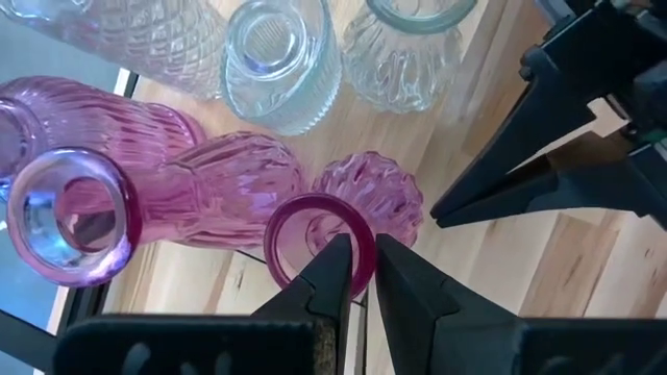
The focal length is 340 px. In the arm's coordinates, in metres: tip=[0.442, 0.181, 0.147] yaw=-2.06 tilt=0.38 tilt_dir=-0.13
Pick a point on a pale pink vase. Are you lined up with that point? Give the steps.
Pale pink vase: pixel (365, 203)
Spot straight below the gripper: (377, 215)
Error right in the image ≈ -0.003 m
Error up in the image ≈ 0.013 m
Image right, in the arm's axes = (cos(yaw), sin(yaw)) = (cos(-2.06), sin(-2.06)) = (-0.470, -0.883)
Image up, in the arm's axes = (-sin(yaw), cos(yaw)) = (0.883, -0.470)
Move = error right · image right + error up · image up = -0.003 · (-0.470, -0.883) + 0.013 · (0.883, -0.470) = (0.013, -0.003) m
New position = tip + move = (0.442, 0.181) + (0.013, -0.003) = (0.455, 0.178) m
Distance to move = √(0.013² + (-0.003)²) = 0.013 m
Lined up (within 0.02 m)? 0.013 < 0.02, so yes
